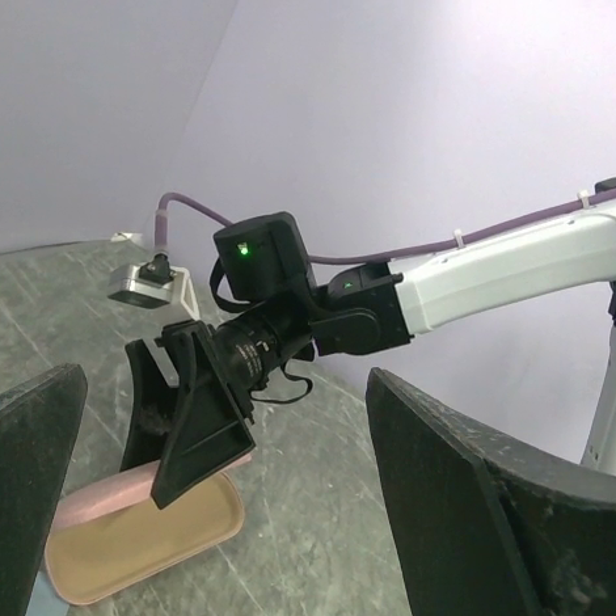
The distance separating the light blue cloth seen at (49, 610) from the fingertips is 28.7 cm.
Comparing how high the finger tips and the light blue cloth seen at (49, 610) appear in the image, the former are higher.
